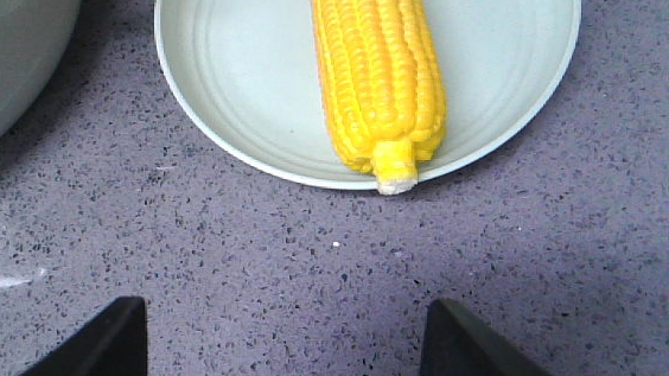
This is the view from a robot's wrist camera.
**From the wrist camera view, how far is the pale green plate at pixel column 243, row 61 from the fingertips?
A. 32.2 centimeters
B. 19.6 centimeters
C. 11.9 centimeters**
B.

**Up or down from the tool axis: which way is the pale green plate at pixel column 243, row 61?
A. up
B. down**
A.

